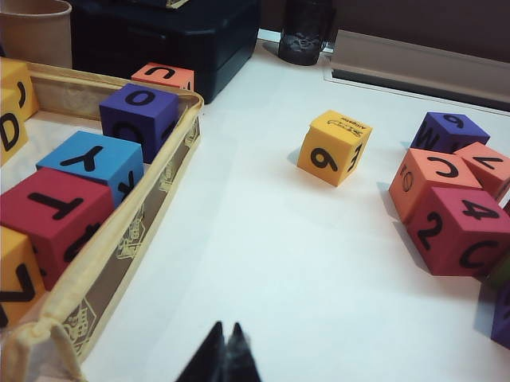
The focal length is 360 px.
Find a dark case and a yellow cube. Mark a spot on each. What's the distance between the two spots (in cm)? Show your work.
Dark case: at (208, 36), depth: about 40.4 cm
Yellow cube: at (337, 138), depth: about 33.6 cm
Gap in the image plane: about 17.9 cm
Depth gap = 40.4 - 33.6 = 6.8 cm
Straight-line distance = sqrt(gap in the image plane^2 + depth gap^2) = sqrt(17.9^2 + 6.8^2) = 19.1 cm
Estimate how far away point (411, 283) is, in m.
0.275
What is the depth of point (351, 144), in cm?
33.1
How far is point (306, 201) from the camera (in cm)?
33.4
